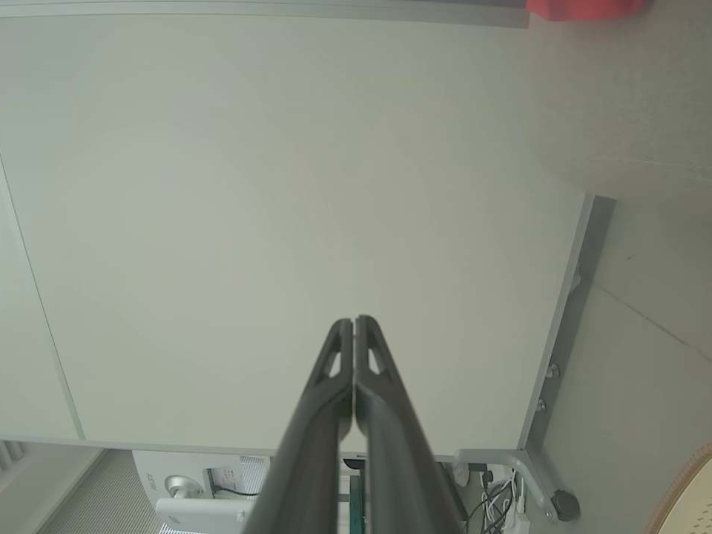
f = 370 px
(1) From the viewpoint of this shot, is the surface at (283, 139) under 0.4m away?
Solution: no
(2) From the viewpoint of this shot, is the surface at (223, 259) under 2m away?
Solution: yes
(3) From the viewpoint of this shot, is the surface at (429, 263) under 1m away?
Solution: yes
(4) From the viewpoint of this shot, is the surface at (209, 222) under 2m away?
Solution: yes
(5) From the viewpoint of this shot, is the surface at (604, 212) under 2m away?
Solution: yes
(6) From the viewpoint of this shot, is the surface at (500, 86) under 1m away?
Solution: yes
